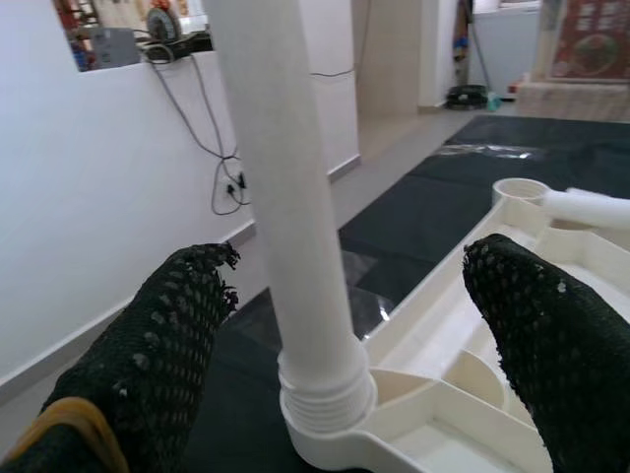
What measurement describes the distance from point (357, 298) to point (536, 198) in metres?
0.214

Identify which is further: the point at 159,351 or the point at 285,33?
the point at 285,33

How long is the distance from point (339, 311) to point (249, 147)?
0.282 ft

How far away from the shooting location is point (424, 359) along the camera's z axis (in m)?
0.287

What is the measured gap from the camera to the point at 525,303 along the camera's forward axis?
0.256 feet

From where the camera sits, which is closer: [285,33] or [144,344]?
[144,344]

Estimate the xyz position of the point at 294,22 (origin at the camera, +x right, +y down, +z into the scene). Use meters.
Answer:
(-0.008, -0.072, 0.135)

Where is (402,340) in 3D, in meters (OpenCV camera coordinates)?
(0.064, 0.080, 0.304)

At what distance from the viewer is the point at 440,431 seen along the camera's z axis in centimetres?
23.1

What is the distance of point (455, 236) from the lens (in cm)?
42.5

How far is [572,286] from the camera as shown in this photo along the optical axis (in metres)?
0.074

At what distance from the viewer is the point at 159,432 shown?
0.062 m

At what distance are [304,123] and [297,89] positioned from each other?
0.49 inches

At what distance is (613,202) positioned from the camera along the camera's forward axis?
349 millimetres

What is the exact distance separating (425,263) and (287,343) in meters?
0.231

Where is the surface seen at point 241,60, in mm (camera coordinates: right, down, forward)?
(-25, -59, 134)

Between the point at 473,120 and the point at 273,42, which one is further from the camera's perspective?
the point at 473,120

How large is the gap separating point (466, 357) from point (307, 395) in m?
0.114

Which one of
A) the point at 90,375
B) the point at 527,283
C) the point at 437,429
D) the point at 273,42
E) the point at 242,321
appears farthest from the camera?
the point at 242,321

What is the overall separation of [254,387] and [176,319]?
0.749ft

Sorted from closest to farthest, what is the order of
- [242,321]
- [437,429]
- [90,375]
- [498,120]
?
1. [90,375]
2. [437,429]
3. [242,321]
4. [498,120]

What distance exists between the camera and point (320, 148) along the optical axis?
0.157 metres

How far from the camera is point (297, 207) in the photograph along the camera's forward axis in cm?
15.8
